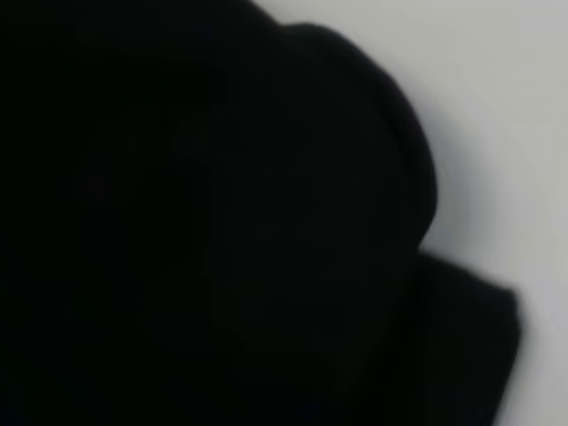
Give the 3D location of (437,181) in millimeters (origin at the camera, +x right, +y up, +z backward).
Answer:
(38, 8, -241)

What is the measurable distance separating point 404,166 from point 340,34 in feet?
0.12

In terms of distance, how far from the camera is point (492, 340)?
0.815 feet

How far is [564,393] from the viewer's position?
0.839 ft

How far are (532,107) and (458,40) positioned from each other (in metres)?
0.03

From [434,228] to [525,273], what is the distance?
2.7 cm

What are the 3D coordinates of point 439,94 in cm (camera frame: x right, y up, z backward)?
(3.8, 2.9, -23.7)

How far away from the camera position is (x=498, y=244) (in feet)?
0.81

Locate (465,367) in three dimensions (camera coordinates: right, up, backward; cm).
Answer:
(4.6, -3.9, -24.7)

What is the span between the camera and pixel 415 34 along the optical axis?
0.765 ft

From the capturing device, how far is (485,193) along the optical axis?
0.24 metres

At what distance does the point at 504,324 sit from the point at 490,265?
0.02 m

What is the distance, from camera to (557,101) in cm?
24.7

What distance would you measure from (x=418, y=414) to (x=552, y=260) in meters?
0.05

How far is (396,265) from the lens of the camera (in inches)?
9.32

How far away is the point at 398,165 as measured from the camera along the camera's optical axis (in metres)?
0.23

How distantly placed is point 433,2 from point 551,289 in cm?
8.0

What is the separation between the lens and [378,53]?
231 millimetres
